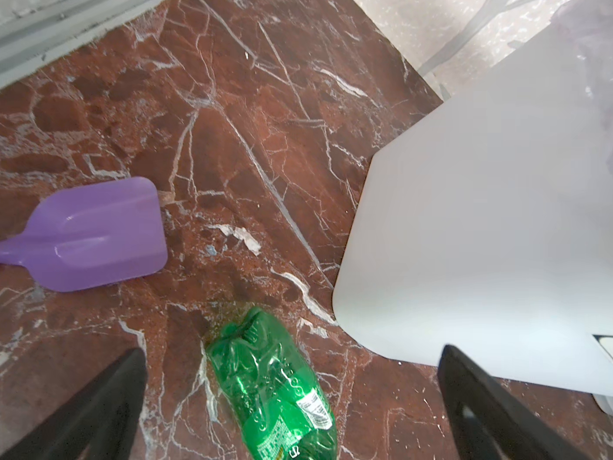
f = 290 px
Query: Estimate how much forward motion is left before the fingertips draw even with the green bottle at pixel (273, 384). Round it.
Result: Around 7 centimeters.
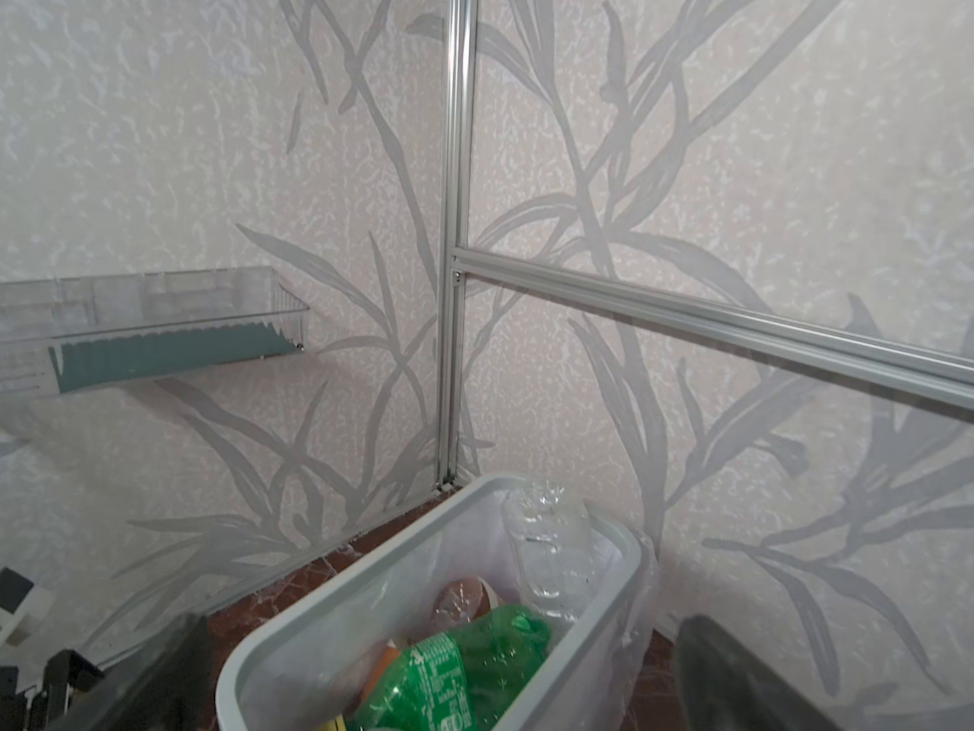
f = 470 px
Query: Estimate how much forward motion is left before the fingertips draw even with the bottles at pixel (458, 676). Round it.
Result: Around 12 centimeters.
